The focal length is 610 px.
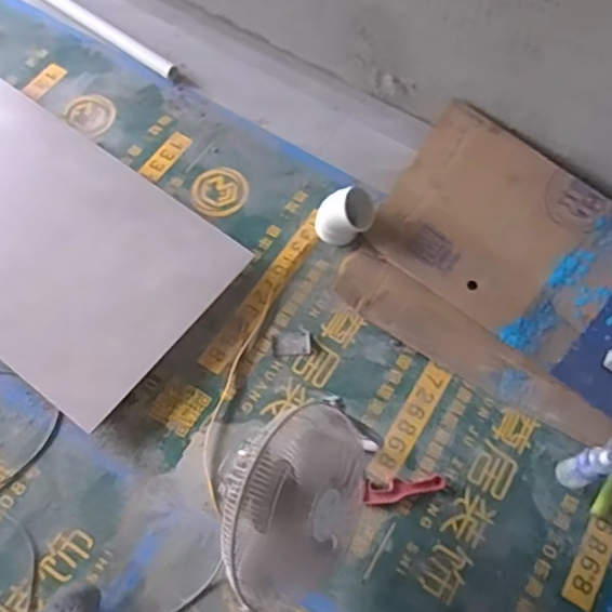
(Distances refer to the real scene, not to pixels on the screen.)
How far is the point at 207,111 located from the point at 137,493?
1.12 meters

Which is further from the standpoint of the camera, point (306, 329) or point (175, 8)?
point (175, 8)

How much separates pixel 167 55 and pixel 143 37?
0.11 meters

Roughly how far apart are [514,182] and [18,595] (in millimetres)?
1486

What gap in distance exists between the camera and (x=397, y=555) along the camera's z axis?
132.4cm

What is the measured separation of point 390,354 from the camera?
1.52 m

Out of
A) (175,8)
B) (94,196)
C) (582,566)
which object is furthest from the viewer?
(175,8)

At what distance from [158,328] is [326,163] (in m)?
0.69

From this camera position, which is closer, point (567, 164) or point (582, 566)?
point (582, 566)

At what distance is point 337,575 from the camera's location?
4.283 ft

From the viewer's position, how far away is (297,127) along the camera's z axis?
71.71 inches

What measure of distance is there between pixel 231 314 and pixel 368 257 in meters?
0.40

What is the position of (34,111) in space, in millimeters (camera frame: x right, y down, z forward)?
(-752, -537, 1675)

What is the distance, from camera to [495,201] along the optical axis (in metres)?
1.57

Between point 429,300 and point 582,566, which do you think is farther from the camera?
point 429,300

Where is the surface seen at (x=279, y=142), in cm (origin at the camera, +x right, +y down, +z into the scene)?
(-7.8, -48.2, 178.1)

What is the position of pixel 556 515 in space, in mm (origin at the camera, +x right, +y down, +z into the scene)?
(567, 474, 1372)

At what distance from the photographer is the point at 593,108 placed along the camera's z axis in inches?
57.59

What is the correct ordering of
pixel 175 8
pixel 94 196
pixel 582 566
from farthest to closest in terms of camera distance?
pixel 175 8
pixel 94 196
pixel 582 566

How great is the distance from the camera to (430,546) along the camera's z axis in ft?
4.40

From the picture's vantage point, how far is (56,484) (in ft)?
4.38

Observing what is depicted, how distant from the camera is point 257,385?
1.47 m

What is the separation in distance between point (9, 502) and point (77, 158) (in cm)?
85.8
